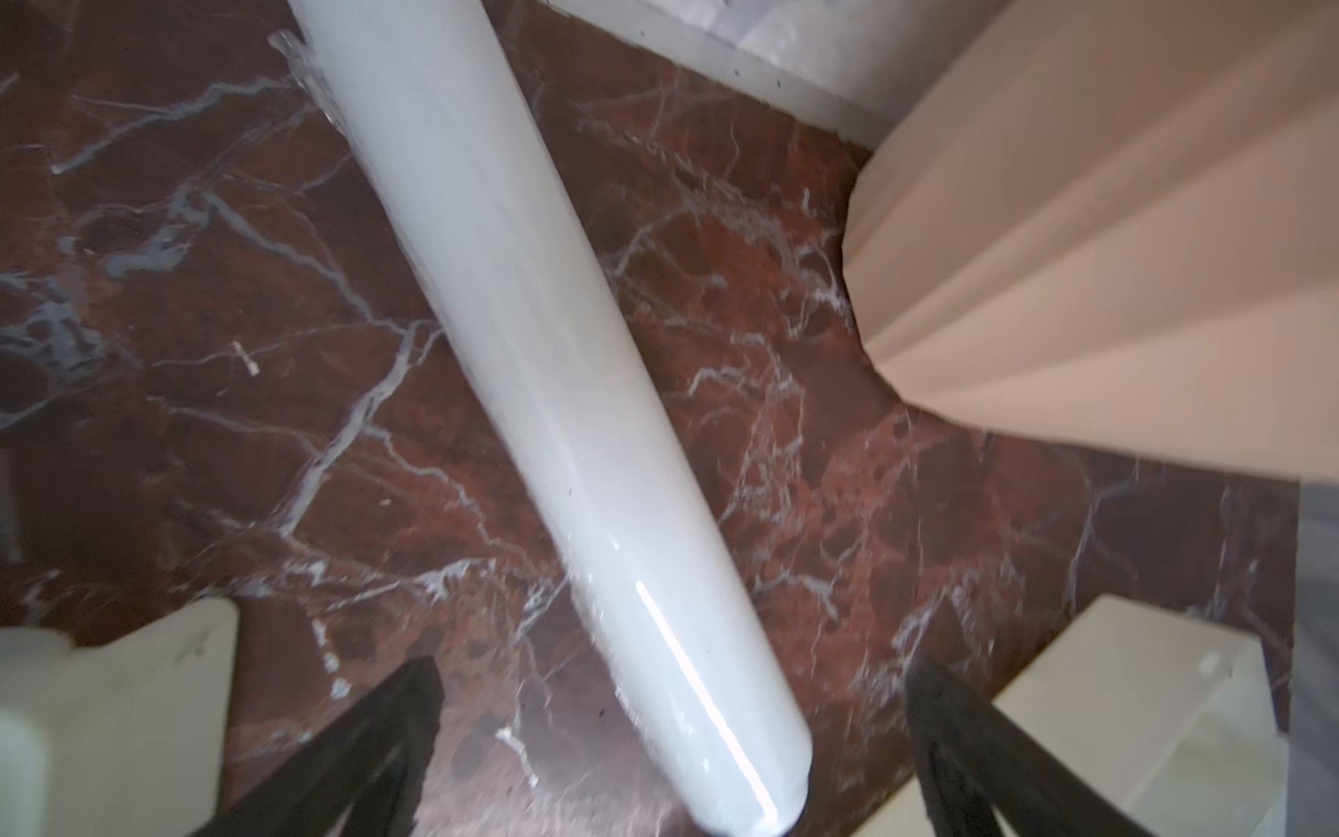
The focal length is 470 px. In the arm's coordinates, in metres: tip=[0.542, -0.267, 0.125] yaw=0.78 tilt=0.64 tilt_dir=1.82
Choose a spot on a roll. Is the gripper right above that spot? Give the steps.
Roll: at (523, 347)
Spot straight below the gripper: (600, 593)
Gap right in the picture ≈ -0.026 m
Gap up in the picture ≈ 0.073 m
Picture right, in the arm's axes = (cos(yaw), sin(yaw)) = (cos(0.78), sin(0.78)) = (0.711, 0.703)
Picture up, in the arm's axes = (-sin(yaw), cos(yaw)) = (-0.703, 0.711)
Move = gap right · picture right + gap up · picture up = -0.026 · (0.711, 0.703) + 0.073 · (-0.703, 0.711) = (-0.070, 0.034) m
Goal = tip + move = (0.542, -0.267) + (-0.070, 0.034) = (0.472, -0.233) m
Distance to move = √((-0.070)² + 0.034²) = 0.078 m
Lined up (within 0.02 m)? 0.078 ≥ 0.02, so no
